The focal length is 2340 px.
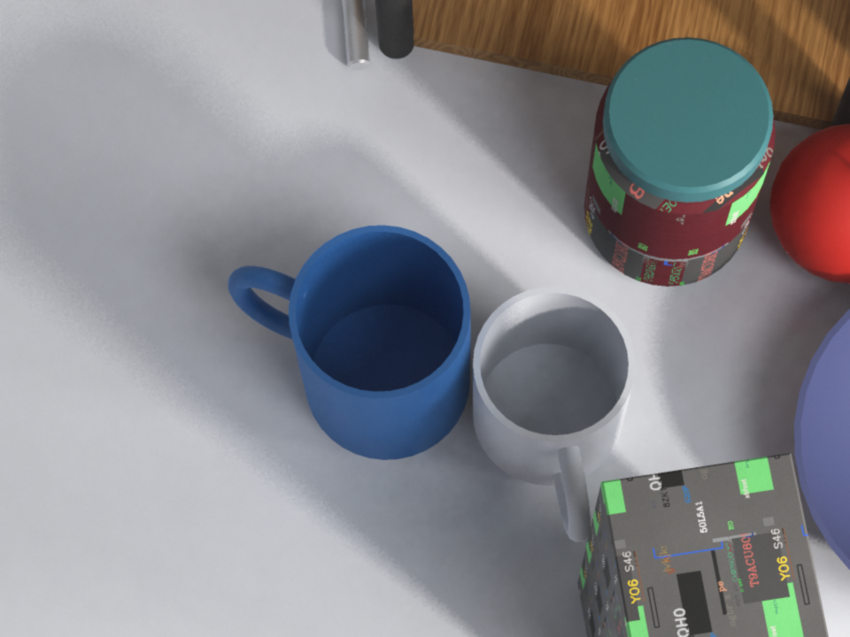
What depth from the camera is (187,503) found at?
3.582 feet

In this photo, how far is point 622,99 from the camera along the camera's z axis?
3.326ft

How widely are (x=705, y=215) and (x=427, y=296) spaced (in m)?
0.141

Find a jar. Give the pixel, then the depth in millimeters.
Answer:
[677,161], 1005 millimeters

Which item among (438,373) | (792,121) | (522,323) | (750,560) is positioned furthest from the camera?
(792,121)

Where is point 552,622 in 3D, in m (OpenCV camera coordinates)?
(0.059, 0.139, 1.072)

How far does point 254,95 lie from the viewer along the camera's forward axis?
3.784 feet

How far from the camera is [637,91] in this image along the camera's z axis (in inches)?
39.96

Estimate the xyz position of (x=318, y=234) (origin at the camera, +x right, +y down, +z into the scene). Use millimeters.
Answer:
(-51, -40, 1131)

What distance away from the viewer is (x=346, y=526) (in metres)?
1.087

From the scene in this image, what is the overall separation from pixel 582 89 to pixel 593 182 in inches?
3.91

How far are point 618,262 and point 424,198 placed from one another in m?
0.101

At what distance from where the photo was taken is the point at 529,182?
113.7 centimetres

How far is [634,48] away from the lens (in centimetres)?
114.5

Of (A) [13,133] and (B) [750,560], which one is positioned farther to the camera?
(A) [13,133]

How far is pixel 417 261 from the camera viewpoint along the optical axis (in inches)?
41.08

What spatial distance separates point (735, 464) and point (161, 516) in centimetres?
31.6

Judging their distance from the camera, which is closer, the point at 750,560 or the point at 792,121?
the point at 750,560
